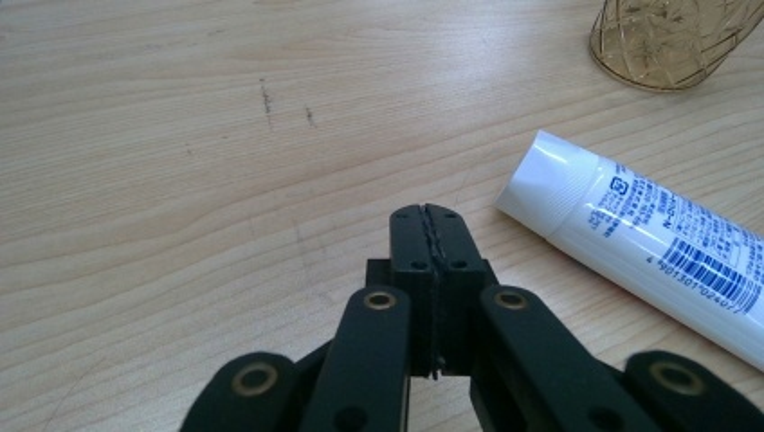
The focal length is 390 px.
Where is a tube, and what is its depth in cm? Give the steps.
Position in the image: (651, 243)
Endpoints: (627, 290), (681, 199)
Span in pixels = √((681 - 627)² + (290 - 199)²) = 106 px
Actual span ≈ 3.9 cm
Distance from the camera = focal length × actual span / span in pixels = 390 × 3.9 / 106 = 14.3 cm
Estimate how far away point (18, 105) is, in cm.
21.0
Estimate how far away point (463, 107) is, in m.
0.214
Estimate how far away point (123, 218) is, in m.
0.175
